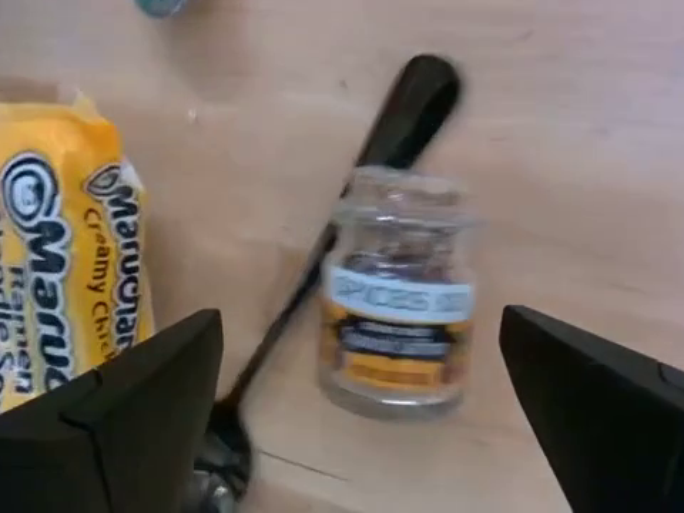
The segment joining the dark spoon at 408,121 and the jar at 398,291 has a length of 5 centimetres.
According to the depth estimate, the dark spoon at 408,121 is 13 centimetres from the camera.
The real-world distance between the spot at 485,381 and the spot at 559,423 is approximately 5 centimetres.
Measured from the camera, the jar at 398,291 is 11 centimetres away.
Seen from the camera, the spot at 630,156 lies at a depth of 12 centimetres.
